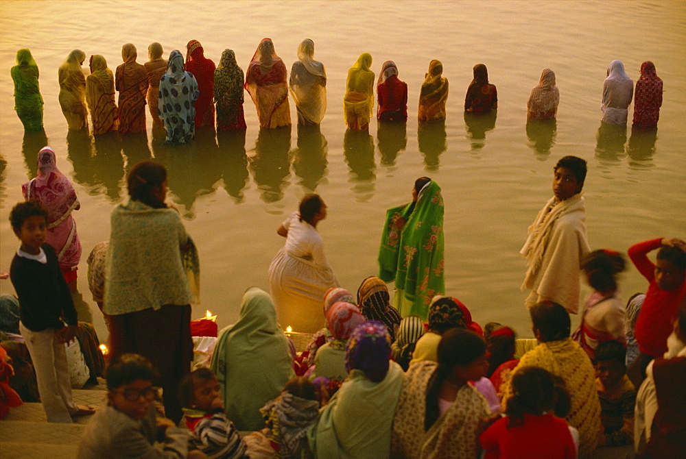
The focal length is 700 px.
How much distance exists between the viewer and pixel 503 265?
673cm

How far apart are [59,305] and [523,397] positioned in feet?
7.89

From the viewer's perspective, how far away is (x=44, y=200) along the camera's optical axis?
5.98 meters

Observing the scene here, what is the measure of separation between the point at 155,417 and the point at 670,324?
2762 mm

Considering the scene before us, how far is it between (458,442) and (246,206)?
17.7 feet

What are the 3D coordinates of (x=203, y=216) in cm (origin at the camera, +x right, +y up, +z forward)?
(-156, 14, 780)

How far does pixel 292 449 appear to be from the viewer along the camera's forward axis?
3.32m

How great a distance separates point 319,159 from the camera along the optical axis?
9.42 meters

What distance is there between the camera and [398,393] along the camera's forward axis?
127 inches

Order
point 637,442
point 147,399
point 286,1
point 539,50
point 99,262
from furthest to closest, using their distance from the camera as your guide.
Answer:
1. point 286,1
2. point 539,50
3. point 99,262
4. point 637,442
5. point 147,399

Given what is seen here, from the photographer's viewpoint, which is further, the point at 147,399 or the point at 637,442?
the point at 637,442

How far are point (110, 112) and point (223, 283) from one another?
15.2ft

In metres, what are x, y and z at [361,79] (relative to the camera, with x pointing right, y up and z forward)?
(0.27, 2.16, 10.06)

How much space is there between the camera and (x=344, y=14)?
19.4 meters

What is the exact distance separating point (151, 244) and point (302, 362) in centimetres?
135

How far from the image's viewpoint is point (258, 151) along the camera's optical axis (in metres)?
9.67

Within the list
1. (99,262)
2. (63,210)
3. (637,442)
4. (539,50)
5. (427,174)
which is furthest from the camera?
(539,50)

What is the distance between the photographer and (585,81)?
12828 mm

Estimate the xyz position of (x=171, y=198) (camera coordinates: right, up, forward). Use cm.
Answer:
(-204, 37, 830)

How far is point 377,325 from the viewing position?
3297 millimetres

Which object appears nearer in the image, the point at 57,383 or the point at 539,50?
the point at 57,383

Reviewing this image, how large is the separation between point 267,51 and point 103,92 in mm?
2349

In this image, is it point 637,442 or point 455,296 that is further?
point 455,296
